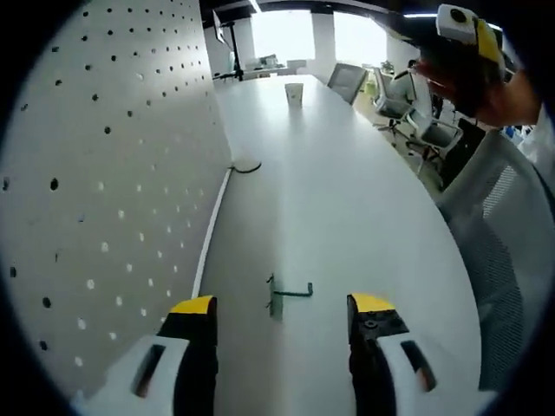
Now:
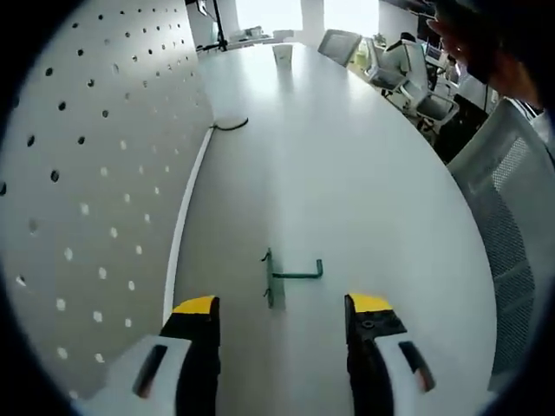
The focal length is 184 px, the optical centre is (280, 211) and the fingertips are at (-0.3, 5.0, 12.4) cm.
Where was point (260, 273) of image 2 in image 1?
[264, 290]
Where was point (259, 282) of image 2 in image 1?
[264, 297]
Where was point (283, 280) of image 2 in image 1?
[282, 297]
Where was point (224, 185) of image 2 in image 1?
[240, 223]
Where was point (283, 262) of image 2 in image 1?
[283, 282]
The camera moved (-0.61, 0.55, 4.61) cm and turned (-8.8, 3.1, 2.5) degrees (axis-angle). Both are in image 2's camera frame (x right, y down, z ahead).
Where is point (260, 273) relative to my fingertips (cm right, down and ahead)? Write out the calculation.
Match in image 1: (264, 290)
Lens distortion: too large to triangulate
Estimated depth ≈ 13.5 cm
Right of the camera ≈ -1.6 cm
Down from the camera ≈ 4.7 cm
From the fingertips = (right, down, depth) - fingertips = (-1.6, 4.7, 13.5) - (-0.3, 5.0, 12.4) = (-1.3, -0.3, 1.1) cm
Between the fingers? maybe
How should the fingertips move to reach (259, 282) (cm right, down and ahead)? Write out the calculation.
Match in image 1: (264, 297)
Lens distortion: too large to triangulate
Estimated depth ≈ 13.1 cm
Right of the camera ≈ -1.6 cm
Down from the camera ≈ 5.4 cm
From the fingertips = (right, down, depth) - fingertips = (-1.6, 5.4, 13.1) - (-0.3, 5.0, 12.4) = (-1.3, 0.4, 0.7) cm
Between the fingers? maybe
